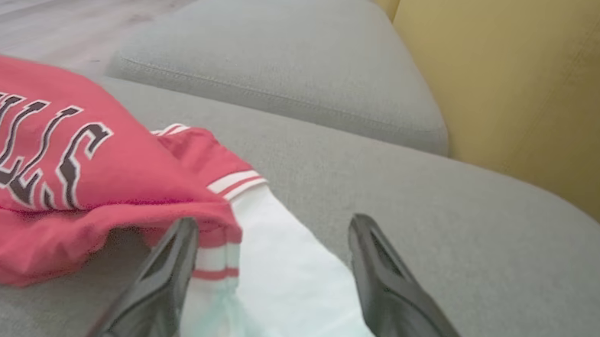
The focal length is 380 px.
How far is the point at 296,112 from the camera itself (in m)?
0.556

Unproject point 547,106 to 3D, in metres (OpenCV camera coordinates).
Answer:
(0.313, -0.078, 0.507)

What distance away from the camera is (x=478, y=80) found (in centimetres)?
64.5

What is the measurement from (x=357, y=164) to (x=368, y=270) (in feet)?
0.841

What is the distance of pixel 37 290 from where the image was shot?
0.518 ft

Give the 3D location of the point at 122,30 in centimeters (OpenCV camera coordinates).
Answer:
(-80.1, -62.6, 168.2)

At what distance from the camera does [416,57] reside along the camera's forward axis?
3.340 feet

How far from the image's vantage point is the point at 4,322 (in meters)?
0.143

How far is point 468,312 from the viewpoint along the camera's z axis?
22.0 centimetres

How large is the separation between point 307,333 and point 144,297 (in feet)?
0.386

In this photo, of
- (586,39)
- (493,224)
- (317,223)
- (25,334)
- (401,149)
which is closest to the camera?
(25,334)

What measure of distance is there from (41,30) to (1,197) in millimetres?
1658

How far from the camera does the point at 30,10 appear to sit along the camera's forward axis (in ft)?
5.393

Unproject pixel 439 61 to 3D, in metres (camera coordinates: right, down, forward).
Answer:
(0.292, -0.223, 0.837)

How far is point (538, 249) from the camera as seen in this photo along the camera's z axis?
300 mm

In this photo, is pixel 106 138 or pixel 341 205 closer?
pixel 106 138

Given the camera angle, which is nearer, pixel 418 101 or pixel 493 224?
pixel 493 224

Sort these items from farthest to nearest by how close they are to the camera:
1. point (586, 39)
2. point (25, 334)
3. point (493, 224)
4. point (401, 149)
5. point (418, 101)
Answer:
point (418, 101), point (586, 39), point (401, 149), point (493, 224), point (25, 334)

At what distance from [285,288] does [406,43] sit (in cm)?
110.3

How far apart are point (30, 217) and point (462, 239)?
274 mm

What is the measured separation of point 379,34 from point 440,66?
0.613ft

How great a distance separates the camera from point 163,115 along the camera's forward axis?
0.325 m

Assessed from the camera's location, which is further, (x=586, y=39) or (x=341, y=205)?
(x=586, y=39)
